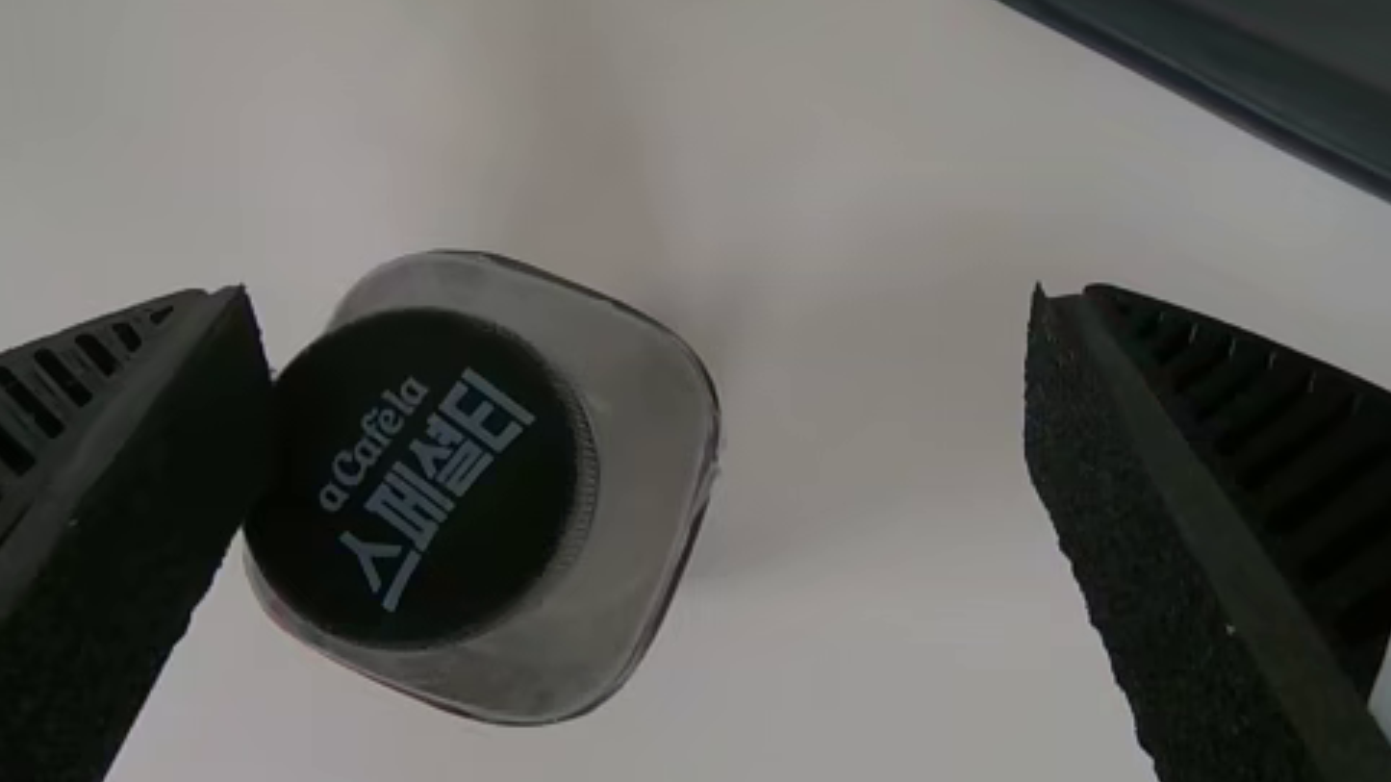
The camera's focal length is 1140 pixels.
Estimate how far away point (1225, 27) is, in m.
0.291
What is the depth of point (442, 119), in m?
0.298
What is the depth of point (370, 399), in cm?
12.3
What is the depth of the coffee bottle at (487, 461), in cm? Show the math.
True size ~ 6.1 cm
Edges: (400, 690), (557, 278)
Size in pixels = sqrt((557 - 400)**2 + (690 - 278)**2) = 441 px
Depth = focal length * true size / size in pixels = 1140 * 6.1 / 441 = 15.8 cm
